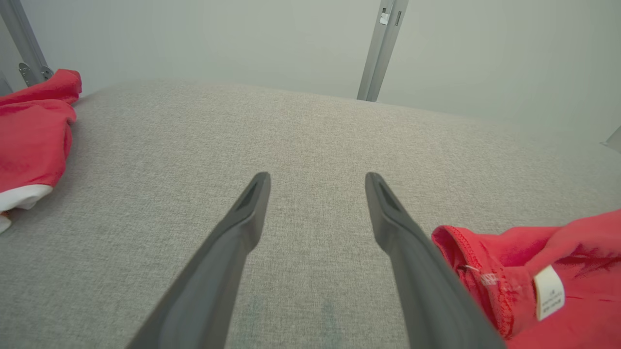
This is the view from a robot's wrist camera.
### i need the depth for the label at pixel [549, 292]
The picture puts the label at pixel [549, 292] at a depth of 13.9 centimeters.

### Is the surface at [55, 182] or is the surface at [222, 26] the farther one from the camera?
Of the surface at [55, 182] and the surface at [222, 26], the one with the larger depth is the surface at [222, 26].

### Tell me the distance from the viewpoint to the surface at [115, 298].
The depth of the surface at [115, 298] is 14.2 centimeters.

